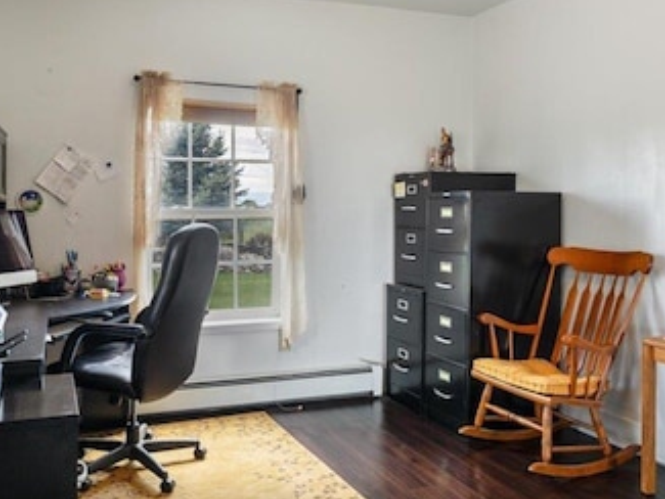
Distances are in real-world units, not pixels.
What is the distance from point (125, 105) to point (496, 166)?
8.21 feet

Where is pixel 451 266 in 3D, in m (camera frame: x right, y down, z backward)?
(0.65, 0.09, -3.46)

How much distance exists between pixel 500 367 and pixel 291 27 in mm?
2395

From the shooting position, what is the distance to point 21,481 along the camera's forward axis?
1.28 meters

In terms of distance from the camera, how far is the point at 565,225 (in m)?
3.62

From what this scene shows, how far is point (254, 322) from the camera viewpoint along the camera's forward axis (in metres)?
3.63

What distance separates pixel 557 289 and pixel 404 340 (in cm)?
96

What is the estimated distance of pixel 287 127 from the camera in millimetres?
3579

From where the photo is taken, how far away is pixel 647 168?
10.4 ft

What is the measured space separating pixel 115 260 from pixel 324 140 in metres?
1.57

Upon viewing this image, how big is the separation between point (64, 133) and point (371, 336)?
2.40m

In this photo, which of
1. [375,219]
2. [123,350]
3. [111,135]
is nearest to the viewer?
[123,350]

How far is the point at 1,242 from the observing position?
2.31 m

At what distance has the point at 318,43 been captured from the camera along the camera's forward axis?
375 centimetres

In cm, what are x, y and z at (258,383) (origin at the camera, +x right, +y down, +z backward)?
(-49, 83, -358)

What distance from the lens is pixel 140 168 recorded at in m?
3.18

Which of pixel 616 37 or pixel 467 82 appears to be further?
pixel 467 82

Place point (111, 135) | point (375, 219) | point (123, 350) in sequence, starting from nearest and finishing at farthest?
point (123, 350), point (111, 135), point (375, 219)

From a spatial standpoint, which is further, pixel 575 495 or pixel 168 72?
pixel 168 72

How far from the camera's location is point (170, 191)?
136 inches

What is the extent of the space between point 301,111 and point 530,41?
1.50 metres

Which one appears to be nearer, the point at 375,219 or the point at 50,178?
the point at 50,178

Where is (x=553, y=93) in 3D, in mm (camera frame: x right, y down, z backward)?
(1292, -956, -3640)
